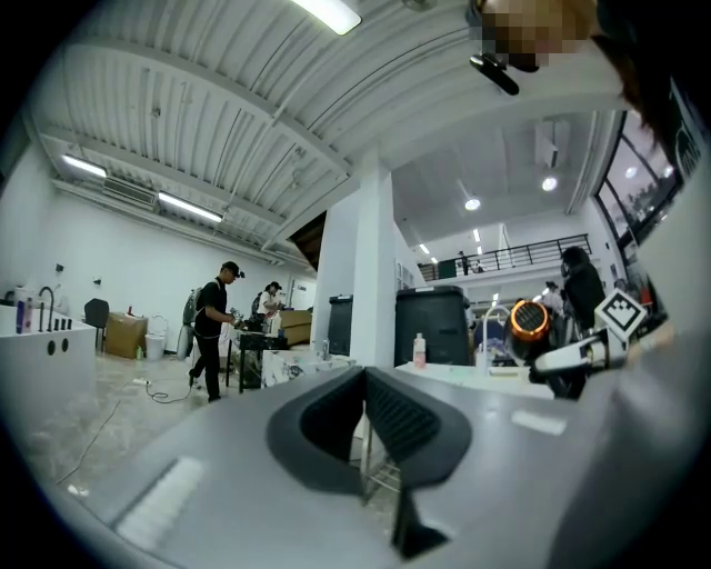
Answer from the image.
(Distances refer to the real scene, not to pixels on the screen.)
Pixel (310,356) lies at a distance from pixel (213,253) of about 3.89m.
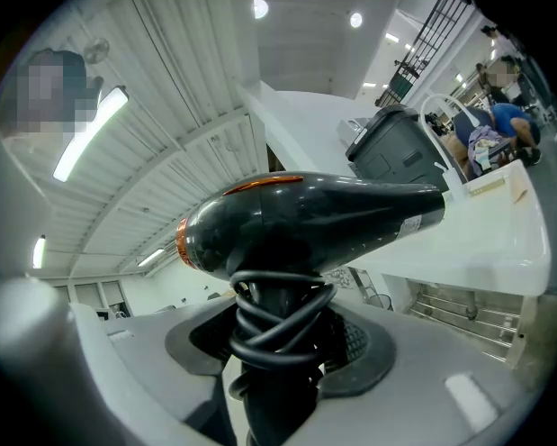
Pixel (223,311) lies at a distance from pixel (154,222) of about 3.86m.
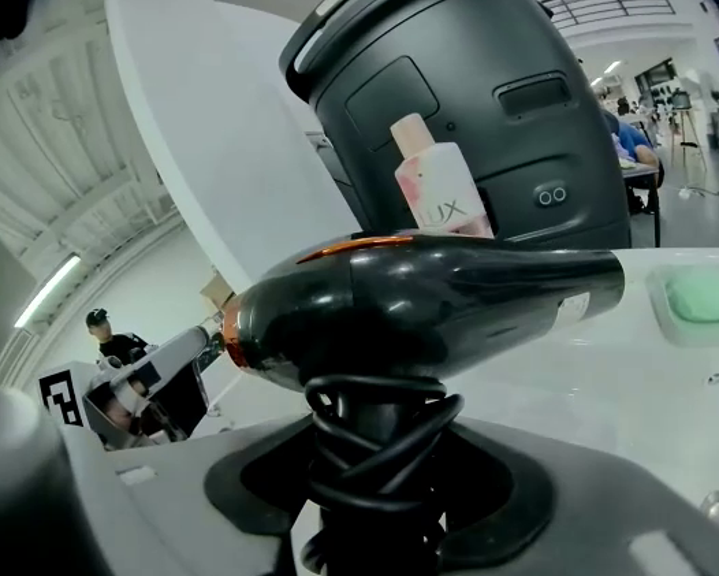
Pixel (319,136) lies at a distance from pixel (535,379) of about 1.00m.
